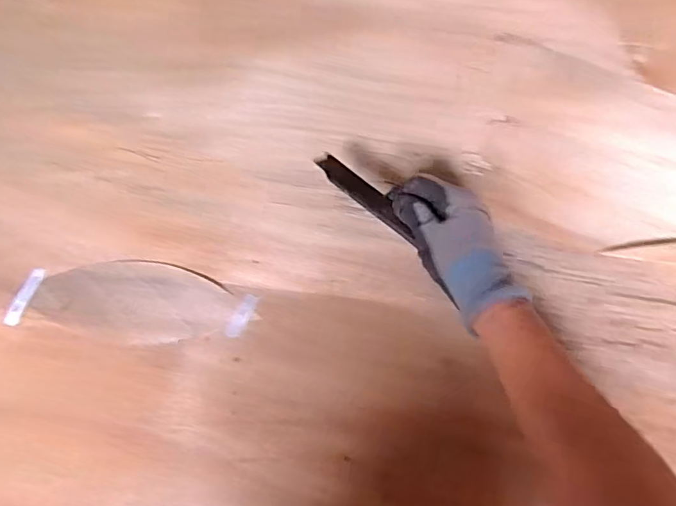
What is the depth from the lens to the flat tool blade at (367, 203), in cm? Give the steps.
Edges: (314, 159), (414, 237)
Real span across the line of sight ≈ 11.9 cm
Apparent span = √((414 - 314)² + (237 - 159)²) = 127 px
Focal length ≈ 510 px
Distance from the camera = focal length · real span / apparent span = 510 · 11.9 / 127 = 47.8 cm
